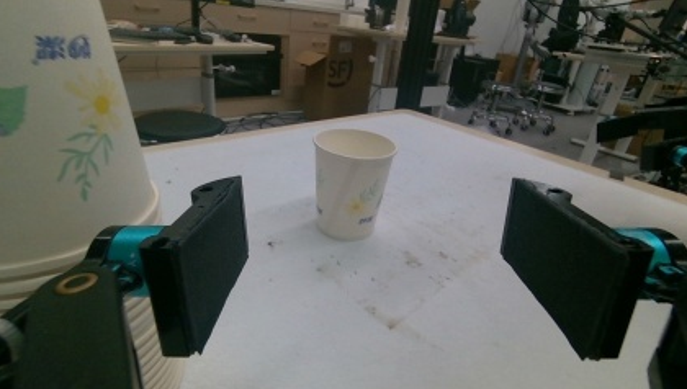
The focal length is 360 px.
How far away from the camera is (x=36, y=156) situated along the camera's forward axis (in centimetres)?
9.6

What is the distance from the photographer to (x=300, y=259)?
27.9 cm

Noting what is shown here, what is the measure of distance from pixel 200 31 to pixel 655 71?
187.9 centimetres

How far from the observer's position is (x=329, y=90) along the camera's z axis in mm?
2674

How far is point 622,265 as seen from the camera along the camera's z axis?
0.065m

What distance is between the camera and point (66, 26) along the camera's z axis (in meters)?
0.095

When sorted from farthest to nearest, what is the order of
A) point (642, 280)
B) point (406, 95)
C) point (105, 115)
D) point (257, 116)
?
point (257, 116) > point (406, 95) > point (105, 115) > point (642, 280)

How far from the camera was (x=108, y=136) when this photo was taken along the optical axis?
0.111 metres

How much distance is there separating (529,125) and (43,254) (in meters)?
3.905

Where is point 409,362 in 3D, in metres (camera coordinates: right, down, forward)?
(0.038, 0.097, 0.206)

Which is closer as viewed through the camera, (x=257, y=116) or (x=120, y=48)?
(x=120, y=48)

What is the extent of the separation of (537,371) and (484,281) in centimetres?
7.9

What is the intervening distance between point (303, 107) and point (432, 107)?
1.085m

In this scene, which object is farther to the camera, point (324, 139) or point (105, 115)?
point (324, 139)

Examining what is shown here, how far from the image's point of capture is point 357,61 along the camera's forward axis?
2.701 m

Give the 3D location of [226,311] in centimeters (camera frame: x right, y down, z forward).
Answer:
(-7.4, 7.4, 22.5)

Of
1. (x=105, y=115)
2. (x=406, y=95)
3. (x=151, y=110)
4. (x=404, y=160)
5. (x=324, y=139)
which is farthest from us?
(x=151, y=110)

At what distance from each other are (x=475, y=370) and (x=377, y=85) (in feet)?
7.698

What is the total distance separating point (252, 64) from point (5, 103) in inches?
114.07

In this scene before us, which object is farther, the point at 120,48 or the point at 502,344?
the point at 120,48

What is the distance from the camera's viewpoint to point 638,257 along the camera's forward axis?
0.064 m

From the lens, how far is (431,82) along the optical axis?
9.131 feet

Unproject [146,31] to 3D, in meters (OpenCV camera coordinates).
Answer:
(-0.824, -0.681, 1.471)
